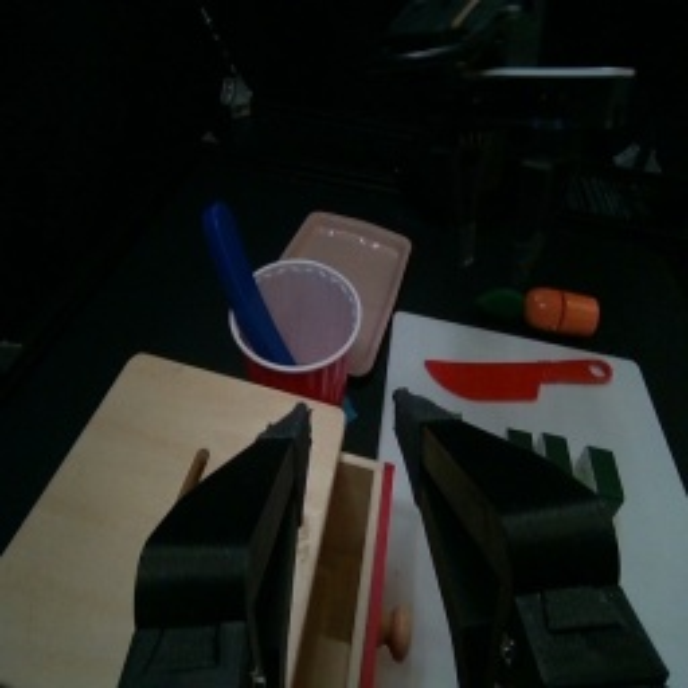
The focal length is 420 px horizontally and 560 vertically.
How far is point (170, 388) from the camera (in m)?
0.257
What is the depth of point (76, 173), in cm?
45.0
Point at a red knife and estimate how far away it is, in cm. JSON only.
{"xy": [468, 380], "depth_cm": 41.6}
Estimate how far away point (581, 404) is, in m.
0.406
